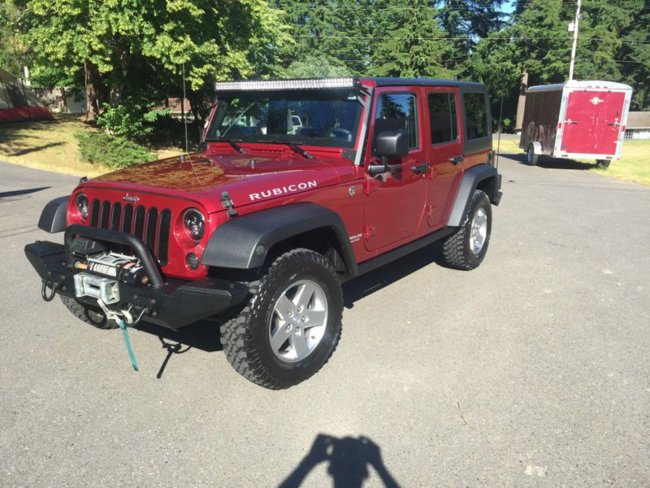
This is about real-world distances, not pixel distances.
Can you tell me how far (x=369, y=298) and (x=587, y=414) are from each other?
235cm

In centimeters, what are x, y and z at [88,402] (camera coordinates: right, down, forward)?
(-150, 100, 342)

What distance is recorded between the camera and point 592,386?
3650mm

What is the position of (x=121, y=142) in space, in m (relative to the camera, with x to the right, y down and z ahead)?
(-6.12, -3.04, 16.23)

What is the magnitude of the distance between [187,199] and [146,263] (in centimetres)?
44

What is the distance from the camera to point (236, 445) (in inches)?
118

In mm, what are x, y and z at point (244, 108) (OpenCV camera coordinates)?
(-693, -1172, 4680)

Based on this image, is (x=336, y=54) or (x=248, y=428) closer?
(x=248, y=428)

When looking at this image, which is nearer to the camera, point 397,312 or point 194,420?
point 194,420

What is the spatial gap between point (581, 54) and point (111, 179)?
1975 inches

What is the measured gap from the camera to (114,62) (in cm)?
1836

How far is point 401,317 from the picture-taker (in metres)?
4.82

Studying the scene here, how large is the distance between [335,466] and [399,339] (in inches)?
65.5

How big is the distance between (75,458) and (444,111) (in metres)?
4.24

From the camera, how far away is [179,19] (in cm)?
1680

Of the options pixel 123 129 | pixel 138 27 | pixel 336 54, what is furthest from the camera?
pixel 336 54

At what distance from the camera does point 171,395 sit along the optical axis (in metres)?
3.50

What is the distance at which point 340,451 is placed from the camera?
116 inches

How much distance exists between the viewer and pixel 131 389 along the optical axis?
3.57 metres

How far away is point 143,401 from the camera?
135 inches

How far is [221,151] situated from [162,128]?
812 inches

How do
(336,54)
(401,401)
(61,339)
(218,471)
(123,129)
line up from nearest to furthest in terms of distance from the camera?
(218,471), (401,401), (61,339), (123,129), (336,54)

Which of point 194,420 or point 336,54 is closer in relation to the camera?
point 194,420
